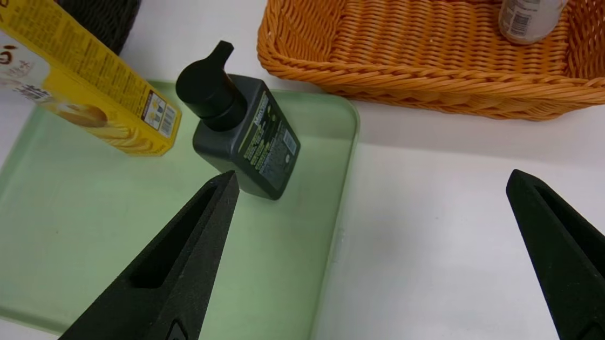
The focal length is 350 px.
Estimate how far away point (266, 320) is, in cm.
29.3
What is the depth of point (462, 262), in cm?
28.7
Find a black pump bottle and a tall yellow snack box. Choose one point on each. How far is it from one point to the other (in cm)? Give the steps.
Black pump bottle: at (246, 141), depth ≈ 24.5 cm
Tall yellow snack box: at (84, 87), depth ≈ 26.5 cm
Gap in the image plane ≈ 13.7 cm
Depth gap = 26.5 - 24.5 = 2.0 cm
Distance = √(gap in the image plane² + depth gap²) = √(13.7² + 2.0²) = 13.8 cm
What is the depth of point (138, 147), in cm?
34.6
